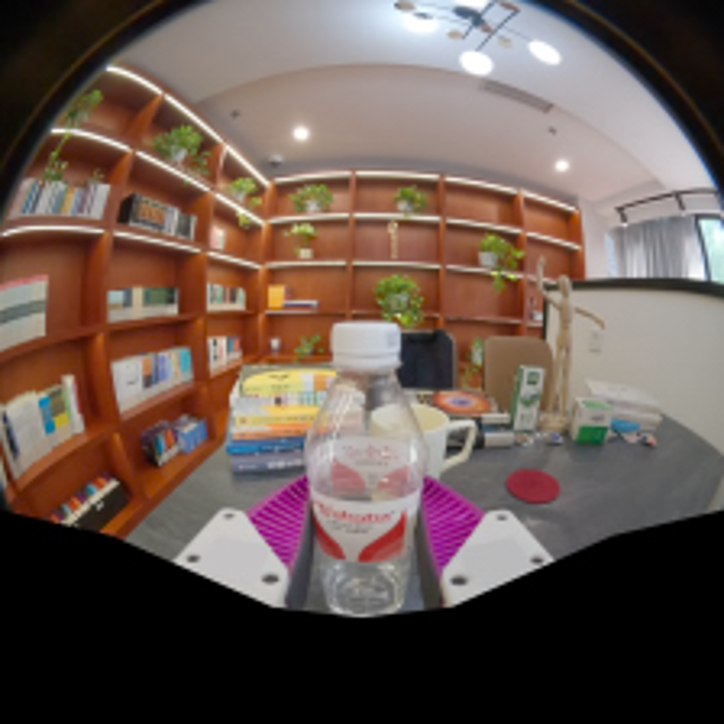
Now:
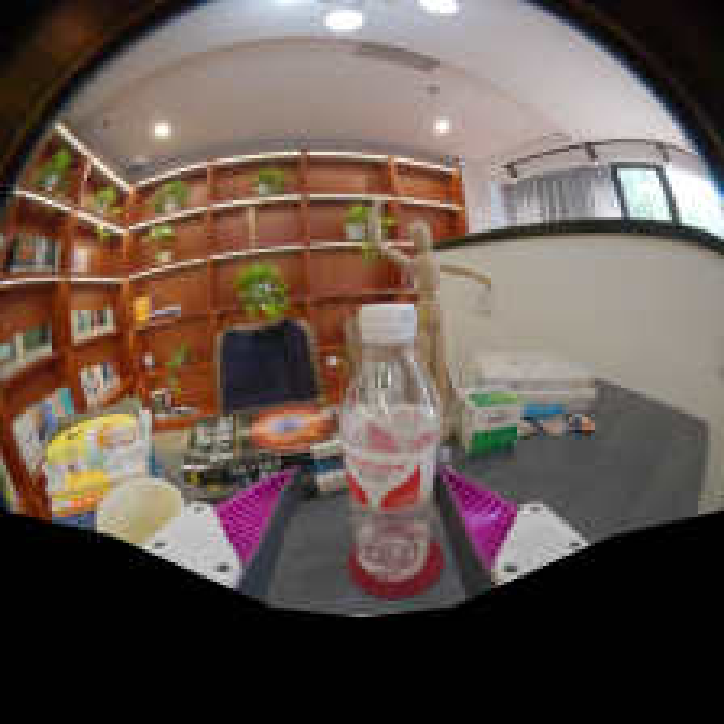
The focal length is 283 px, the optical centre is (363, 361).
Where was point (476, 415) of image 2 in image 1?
[584, 412]
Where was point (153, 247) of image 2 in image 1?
[293, 242]
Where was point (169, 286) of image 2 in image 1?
[306, 280]
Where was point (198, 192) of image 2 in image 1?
[341, 199]
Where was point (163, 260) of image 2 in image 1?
[303, 256]
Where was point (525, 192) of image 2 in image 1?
[633, 237]
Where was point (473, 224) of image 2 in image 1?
[589, 265]
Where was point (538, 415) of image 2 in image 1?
[621, 429]
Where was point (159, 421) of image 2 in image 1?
hidden
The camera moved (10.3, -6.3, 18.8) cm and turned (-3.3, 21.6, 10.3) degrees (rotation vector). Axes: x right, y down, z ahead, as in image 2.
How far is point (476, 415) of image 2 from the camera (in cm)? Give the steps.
Match in image 1: (584, 412)
Lens distortion: too large to triangulate
Depth ≈ 34.9 cm
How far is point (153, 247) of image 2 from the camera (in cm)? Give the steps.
Match in image 1: (293, 242)
Lens distortion: too large to triangulate
Depth ≈ 179.2 cm
